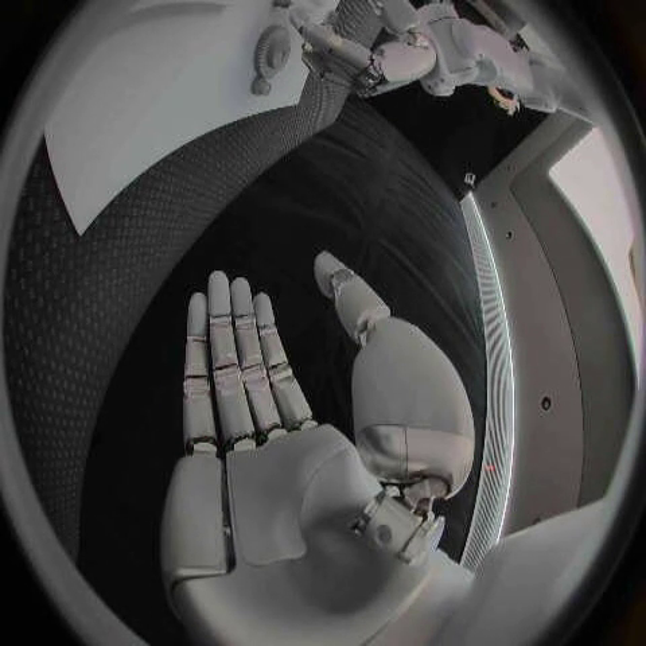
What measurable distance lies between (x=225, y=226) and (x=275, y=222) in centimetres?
9.2

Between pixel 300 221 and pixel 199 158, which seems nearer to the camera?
pixel 199 158

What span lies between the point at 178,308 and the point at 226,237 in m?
0.124

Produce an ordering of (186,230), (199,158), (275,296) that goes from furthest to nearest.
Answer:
(275,296)
(186,230)
(199,158)

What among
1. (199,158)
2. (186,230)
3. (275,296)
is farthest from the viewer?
(275,296)

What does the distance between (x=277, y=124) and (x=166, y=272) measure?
283 mm

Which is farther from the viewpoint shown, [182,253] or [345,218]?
[345,218]

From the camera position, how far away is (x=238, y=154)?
214 mm

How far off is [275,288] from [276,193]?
176mm

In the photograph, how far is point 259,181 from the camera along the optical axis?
1.058 feet

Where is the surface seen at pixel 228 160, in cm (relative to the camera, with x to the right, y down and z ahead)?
(-13.0, -18.6, 20.2)

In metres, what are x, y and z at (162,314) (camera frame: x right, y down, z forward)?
(-0.218, -0.008, 0.196)

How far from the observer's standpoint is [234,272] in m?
0.267

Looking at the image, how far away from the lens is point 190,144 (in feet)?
0.412

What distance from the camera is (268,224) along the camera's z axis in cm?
30.7

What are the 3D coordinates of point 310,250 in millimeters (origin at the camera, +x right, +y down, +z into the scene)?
(-15, -106, 327)

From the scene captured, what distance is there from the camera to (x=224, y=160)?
194mm

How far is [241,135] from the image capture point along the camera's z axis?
191mm

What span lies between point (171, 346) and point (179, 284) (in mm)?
74

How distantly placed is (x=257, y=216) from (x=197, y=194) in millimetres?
129

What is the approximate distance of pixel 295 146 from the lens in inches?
15.28

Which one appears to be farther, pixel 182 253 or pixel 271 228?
pixel 271 228

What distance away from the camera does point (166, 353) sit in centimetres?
18.9
